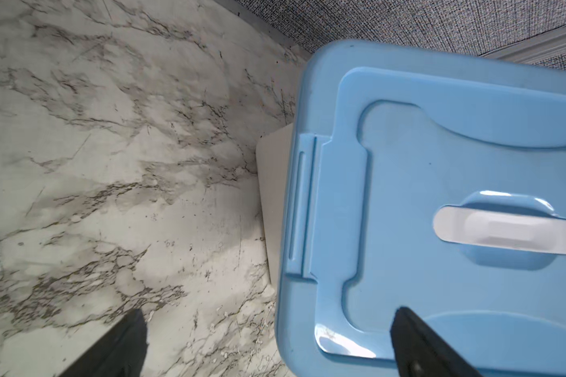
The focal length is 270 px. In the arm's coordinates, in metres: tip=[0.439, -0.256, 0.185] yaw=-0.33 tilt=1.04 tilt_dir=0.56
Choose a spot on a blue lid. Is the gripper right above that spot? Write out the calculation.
Blue lid: at (510, 144)
Going straight down, the gripper lands at: (103, 286)
Gap right in the image ≈ 0.133 m
Gap up in the image ≈ 0.080 m
Image right, in the arm's axes = (cos(yaw), sin(yaw)) = (cos(-0.33), sin(-0.33)) = (0.946, -0.324)
Image up, in the arm's axes = (-sin(yaw), cos(yaw)) = (0.324, 0.946)
Move = gap right × image right + gap up × image up = 0.133 × (0.946, -0.324) + 0.080 × (0.324, 0.946) = (0.152, 0.033) m
Goal = tip + move = (0.439, -0.256) + (0.152, 0.033) = (0.591, -0.223) m
Length of the move = √(0.152² + 0.033²) = 0.156 m
Lined up (within 0.02 m)? 0.156 ≥ 0.02, so no
